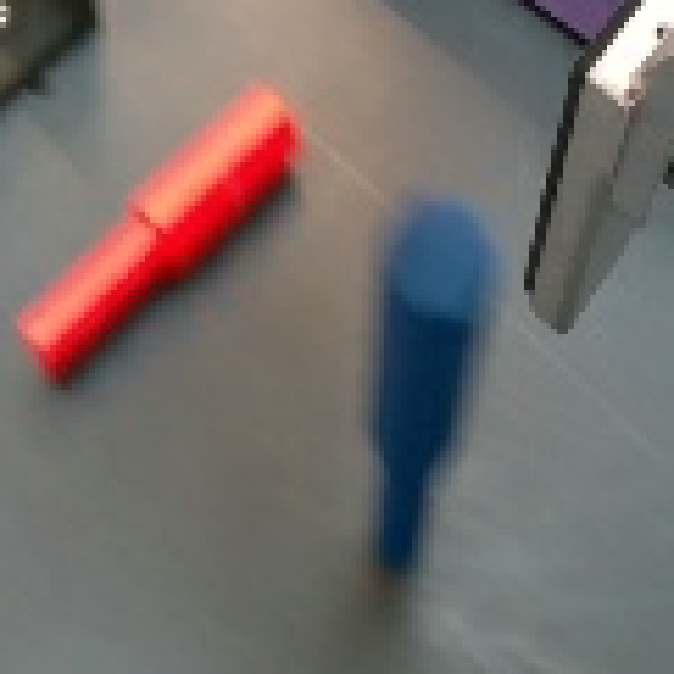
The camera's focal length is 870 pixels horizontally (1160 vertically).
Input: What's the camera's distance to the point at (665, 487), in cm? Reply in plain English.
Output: The camera is separated from the point at (665, 487) by 25.8 cm.
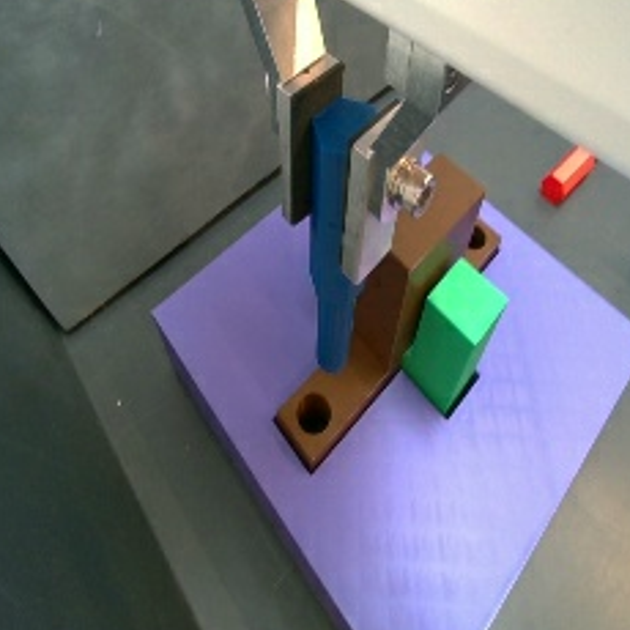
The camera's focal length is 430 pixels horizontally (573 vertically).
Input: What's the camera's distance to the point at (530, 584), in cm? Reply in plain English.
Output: The camera is separated from the point at (530, 584) by 26.1 cm.
